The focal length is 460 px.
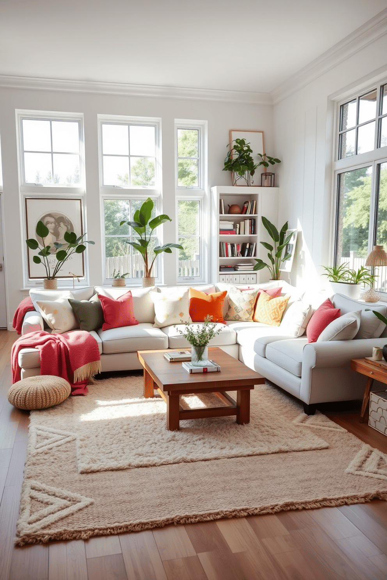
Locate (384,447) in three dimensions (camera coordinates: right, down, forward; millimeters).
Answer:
(1290, 1066, 3076)

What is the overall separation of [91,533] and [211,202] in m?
5.61

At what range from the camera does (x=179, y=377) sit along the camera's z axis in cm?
338

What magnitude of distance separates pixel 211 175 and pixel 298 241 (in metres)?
1.74

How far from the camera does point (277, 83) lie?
21.6ft

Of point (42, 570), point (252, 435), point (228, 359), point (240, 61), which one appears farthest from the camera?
point (240, 61)

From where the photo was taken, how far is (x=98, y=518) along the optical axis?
89.0 inches

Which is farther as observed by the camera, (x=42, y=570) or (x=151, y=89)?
(x=151, y=89)

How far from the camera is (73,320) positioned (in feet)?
16.0

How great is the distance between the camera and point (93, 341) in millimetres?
4395

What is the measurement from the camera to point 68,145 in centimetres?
680

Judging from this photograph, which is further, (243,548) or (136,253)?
(136,253)

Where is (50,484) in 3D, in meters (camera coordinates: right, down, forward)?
(-0.80, 1.10, 2.57)

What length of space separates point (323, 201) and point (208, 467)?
4083 millimetres

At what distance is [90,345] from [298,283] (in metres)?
3.35

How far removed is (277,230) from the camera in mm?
7180

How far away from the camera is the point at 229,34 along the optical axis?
4.95 metres

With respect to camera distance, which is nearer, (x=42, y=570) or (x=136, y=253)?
(x=42, y=570)

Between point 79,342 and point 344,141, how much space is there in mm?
3976

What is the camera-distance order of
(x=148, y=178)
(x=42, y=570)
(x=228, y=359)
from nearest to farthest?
1. (x=42, y=570)
2. (x=228, y=359)
3. (x=148, y=178)

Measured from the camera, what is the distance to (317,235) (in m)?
6.00

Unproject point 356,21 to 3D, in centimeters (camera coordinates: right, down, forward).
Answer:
(165, -273, 461)

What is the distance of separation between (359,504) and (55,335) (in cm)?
304
